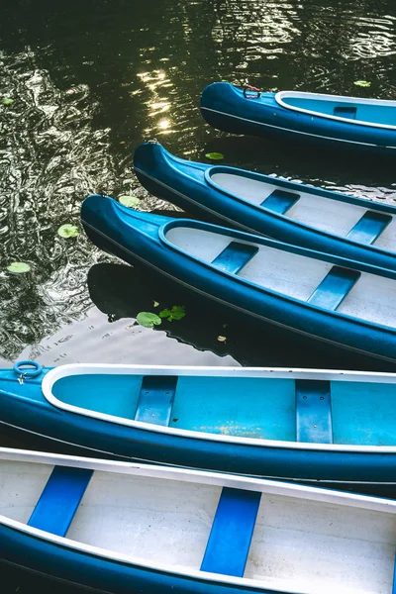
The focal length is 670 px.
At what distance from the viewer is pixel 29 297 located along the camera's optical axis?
7617 millimetres

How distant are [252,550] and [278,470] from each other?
0.60 m

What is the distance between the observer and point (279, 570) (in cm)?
475

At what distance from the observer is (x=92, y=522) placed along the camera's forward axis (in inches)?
199

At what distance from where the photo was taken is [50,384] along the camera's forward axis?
5461 mm

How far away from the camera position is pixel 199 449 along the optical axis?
16.7 ft

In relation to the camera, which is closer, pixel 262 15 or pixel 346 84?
pixel 346 84

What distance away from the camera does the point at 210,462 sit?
201 inches

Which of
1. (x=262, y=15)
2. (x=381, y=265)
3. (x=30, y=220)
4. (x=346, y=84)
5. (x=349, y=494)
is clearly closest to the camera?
(x=349, y=494)

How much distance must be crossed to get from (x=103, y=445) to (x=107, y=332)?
2.06 meters

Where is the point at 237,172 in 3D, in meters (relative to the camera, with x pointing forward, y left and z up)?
(8.29, -0.48, 1.54)

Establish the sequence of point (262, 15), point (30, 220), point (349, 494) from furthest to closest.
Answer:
1. point (262, 15)
2. point (30, 220)
3. point (349, 494)

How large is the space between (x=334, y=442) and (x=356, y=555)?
943 millimetres

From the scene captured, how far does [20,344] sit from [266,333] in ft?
8.50

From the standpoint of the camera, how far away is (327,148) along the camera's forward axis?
952 centimetres

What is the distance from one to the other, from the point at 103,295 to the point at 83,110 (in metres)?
4.66

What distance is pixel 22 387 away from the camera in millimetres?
5453

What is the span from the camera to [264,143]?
10.4m

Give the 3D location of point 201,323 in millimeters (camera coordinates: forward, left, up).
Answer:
(7223, -37, -283)

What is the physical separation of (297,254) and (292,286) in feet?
1.11

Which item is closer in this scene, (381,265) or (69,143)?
(381,265)

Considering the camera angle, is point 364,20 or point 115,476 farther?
point 364,20

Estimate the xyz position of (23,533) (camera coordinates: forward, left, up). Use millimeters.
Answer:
(4531, 1181, -1596)
